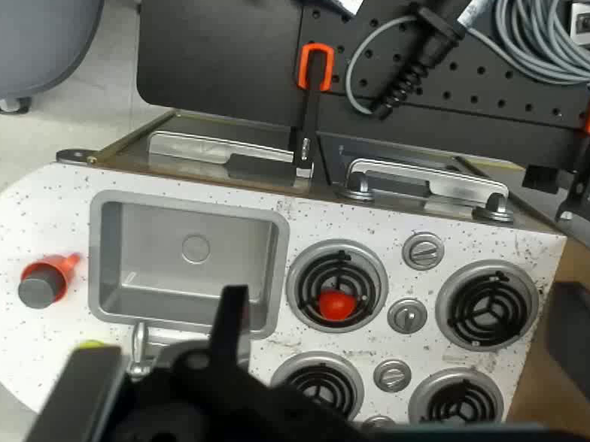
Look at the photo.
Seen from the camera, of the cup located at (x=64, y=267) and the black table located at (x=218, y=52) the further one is the cup.
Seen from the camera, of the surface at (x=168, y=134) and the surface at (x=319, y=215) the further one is the surface at (x=168, y=134).
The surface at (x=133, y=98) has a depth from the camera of 119.1 cm.
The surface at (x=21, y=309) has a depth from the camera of 73.9 cm.
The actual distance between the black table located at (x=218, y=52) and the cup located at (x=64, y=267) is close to 34.9 cm.
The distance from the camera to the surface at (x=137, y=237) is 76.2 cm.
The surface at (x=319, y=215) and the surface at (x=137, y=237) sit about 26.1 cm from each other.
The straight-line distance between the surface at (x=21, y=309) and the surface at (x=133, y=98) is 58.9 cm.
